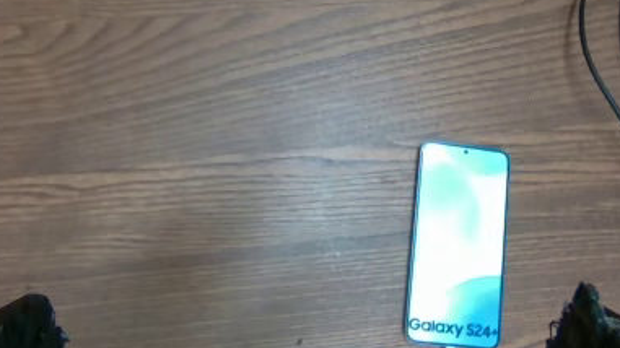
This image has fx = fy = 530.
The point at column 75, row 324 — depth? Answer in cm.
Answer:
39.7 cm
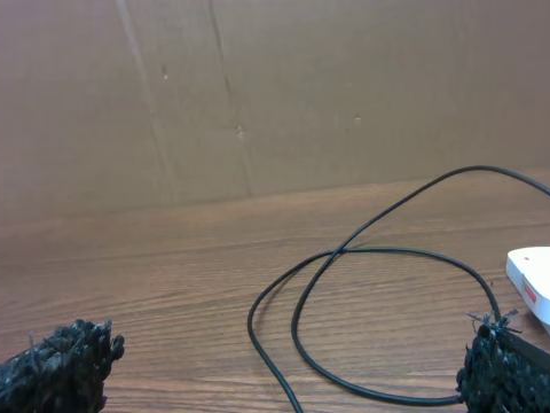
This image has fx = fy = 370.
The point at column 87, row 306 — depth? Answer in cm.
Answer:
45.3 cm
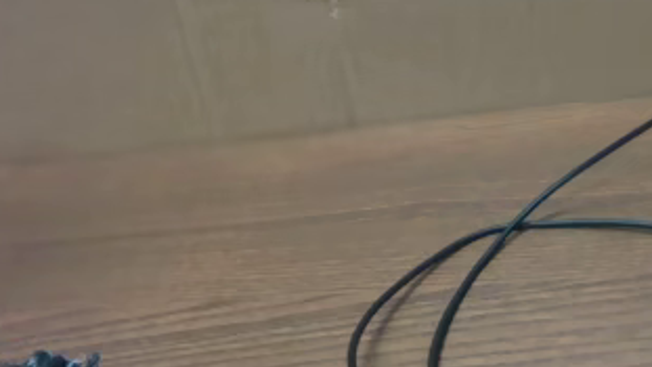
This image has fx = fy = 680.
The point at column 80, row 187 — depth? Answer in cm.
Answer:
68.4 cm
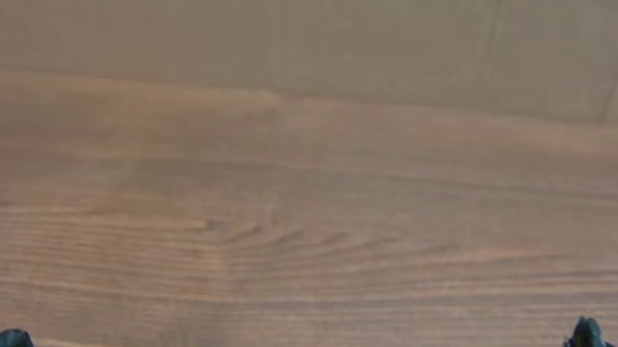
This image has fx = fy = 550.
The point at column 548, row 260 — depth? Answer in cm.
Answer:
39.5 cm
